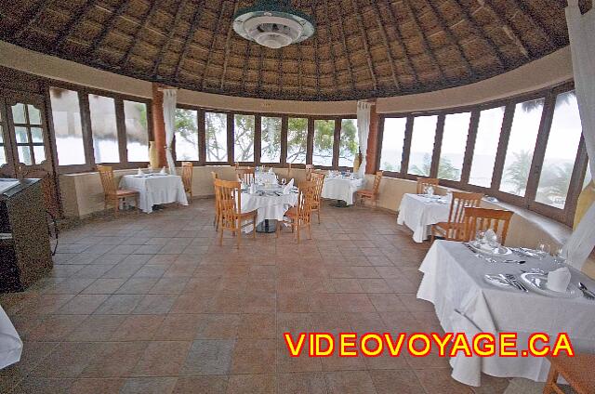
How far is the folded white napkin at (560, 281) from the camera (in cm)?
160.3
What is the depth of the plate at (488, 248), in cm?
218.2
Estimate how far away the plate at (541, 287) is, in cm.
166.1
